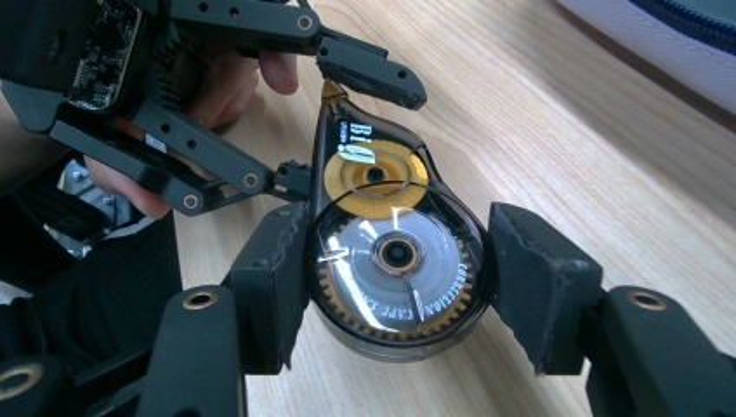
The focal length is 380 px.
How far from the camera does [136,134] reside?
0.142 metres

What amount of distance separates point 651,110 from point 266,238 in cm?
15.0

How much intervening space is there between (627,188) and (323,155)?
0.346 ft

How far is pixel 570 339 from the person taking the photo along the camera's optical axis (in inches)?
2.69

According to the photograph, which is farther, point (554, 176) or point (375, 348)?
point (554, 176)

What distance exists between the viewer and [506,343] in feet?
0.386

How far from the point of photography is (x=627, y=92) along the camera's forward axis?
5.83 inches

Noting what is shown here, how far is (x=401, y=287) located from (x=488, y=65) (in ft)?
0.456

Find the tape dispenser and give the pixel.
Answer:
[394, 252]

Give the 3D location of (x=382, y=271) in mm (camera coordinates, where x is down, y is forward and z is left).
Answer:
(14, 83, -3)

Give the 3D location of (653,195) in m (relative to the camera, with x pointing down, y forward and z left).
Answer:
(-0.004, 0.125, -0.096)

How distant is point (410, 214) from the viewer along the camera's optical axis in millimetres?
90

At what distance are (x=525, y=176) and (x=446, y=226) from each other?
0.071m

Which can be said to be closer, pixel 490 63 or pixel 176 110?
pixel 176 110

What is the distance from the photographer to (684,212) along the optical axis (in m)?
0.120

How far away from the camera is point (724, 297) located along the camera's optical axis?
106 mm

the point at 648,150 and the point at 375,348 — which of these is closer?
the point at 375,348

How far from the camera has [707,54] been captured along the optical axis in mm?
105
